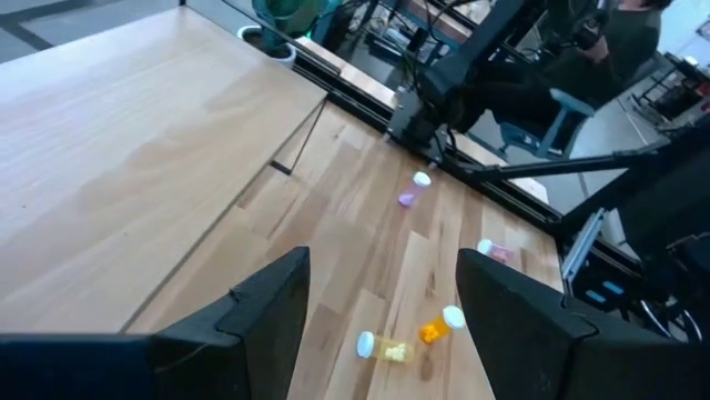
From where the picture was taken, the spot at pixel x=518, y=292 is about 76 mm away.
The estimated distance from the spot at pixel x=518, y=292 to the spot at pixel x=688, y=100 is 6091 mm.
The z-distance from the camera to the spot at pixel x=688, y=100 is 4415 mm.
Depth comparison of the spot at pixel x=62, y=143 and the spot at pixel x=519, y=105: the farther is the spot at pixel x=519, y=105.
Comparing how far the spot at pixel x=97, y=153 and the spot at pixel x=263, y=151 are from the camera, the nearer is the spot at pixel x=97, y=153.
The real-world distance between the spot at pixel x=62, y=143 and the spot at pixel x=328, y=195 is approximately 342 mm.
